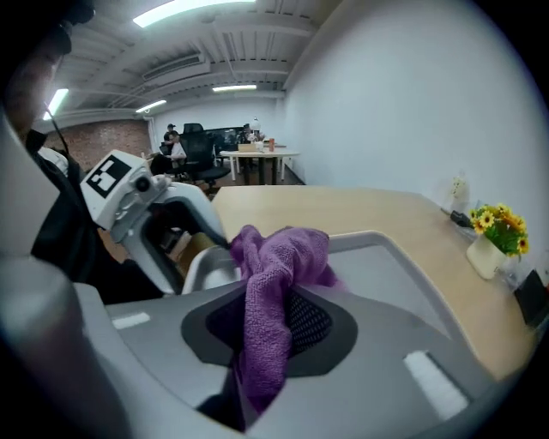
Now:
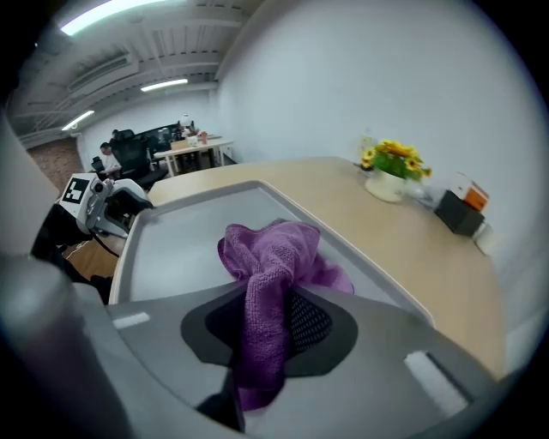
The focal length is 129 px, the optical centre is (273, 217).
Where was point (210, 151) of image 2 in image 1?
[274, 159]
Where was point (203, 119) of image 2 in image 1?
[270, 126]
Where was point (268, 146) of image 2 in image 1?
[336, 164]
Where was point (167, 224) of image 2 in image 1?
hidden
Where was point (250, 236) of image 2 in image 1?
moved
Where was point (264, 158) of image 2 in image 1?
[329, 176]
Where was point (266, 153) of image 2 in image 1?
[332, 171]
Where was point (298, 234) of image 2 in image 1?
moved
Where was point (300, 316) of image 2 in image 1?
on the gripper
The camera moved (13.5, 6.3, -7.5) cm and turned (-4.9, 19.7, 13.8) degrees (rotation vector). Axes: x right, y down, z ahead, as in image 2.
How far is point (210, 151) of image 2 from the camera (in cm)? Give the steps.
Match in image 1: (274, 159)
Lens distortion: too large to triangulate
Estimated depth ~ 166.7 cm
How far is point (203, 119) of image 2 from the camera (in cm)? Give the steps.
Match in image 1: (270, 126)
Lens distortion: too large to triangulate
Estimated depth ~ 336.9 cm
